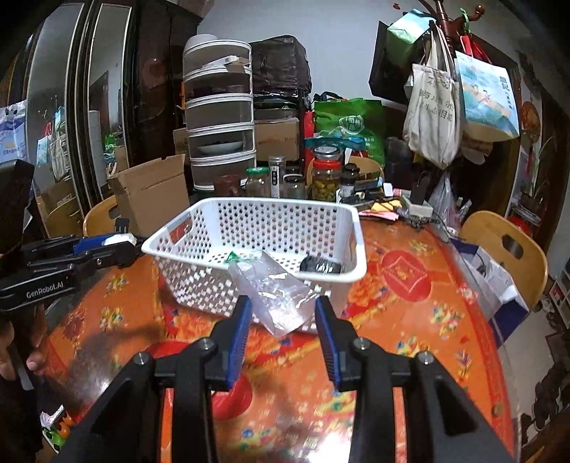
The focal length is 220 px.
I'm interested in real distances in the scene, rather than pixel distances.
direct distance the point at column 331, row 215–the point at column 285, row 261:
0.125 m.
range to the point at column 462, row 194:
0.688 m.
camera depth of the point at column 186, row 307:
0.341 m.
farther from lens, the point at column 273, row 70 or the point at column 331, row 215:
The point at column 273, row 70.
